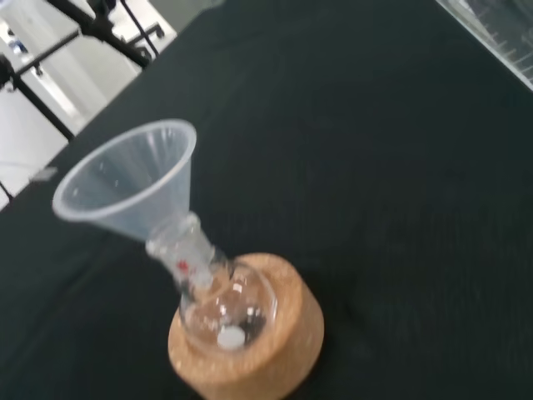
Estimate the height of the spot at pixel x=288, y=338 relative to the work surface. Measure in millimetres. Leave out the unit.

30

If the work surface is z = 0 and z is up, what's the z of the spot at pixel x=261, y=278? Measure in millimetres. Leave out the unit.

42

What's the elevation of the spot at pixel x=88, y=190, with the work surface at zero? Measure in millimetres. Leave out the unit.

125

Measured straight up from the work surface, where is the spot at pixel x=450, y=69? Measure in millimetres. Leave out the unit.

0

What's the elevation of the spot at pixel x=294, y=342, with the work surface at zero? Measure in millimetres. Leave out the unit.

24

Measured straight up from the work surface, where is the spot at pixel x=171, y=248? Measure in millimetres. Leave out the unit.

92

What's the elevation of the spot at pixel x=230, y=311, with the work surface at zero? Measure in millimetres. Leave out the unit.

47

